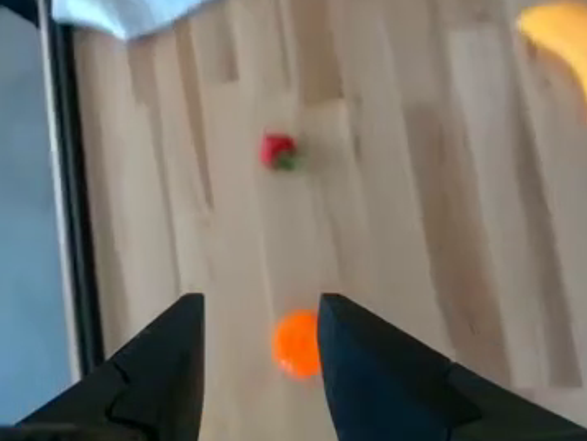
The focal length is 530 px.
**From the wrist camera, does the orange at (296, 354) show up left or right of the gripper?**
right

**Question for the scene: gripper goes 40 cm ahead in its facing direction — is the orange at (296, 354) still beyond it? Yes or no?**
no

**Determine, in the wrist camera frame, whether the TCP must shift up or down to point straight at the orange at (296, 354).**
down

